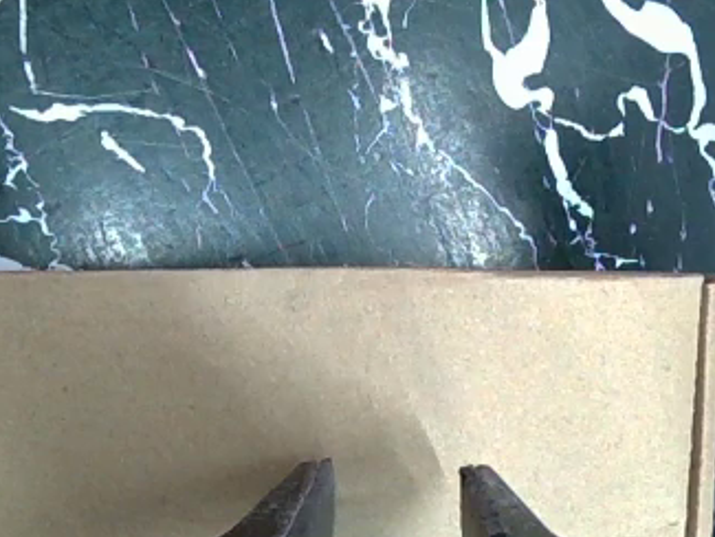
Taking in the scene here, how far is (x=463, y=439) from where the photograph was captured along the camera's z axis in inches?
6.18

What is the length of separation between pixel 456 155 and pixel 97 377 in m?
0.112

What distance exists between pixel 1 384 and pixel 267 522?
46 mm

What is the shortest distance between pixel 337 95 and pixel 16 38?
0.219 ft

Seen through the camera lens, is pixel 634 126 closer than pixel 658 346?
No

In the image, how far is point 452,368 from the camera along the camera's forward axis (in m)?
0.156

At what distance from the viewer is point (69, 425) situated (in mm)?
129

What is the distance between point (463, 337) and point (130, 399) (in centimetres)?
6.0

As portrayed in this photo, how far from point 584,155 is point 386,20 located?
0.063 metres

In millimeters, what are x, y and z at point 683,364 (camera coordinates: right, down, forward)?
(68, 20, 175)

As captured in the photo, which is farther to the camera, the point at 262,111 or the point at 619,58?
the point at 619,58

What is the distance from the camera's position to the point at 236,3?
191 millimetres

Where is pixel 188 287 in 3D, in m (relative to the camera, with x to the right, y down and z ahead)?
(-0.026, 0.003, 0.137)

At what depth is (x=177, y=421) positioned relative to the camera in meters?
0.136

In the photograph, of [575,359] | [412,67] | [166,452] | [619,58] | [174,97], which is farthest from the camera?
[619,58]

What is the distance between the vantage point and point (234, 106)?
0.628ft

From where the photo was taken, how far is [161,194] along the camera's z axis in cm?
18.6

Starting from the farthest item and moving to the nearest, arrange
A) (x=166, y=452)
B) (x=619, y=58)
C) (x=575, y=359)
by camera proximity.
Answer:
(x=619, y=58) → (x=575, y=359) → (x=166, y=452)

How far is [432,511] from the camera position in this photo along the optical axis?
0.509 ft

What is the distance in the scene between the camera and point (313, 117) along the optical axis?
0.198 m

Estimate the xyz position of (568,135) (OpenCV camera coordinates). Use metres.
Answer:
(0.055, -0.034, 0.224)

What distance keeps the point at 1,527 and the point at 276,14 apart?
12.1cm

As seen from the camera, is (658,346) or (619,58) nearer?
(658,346)
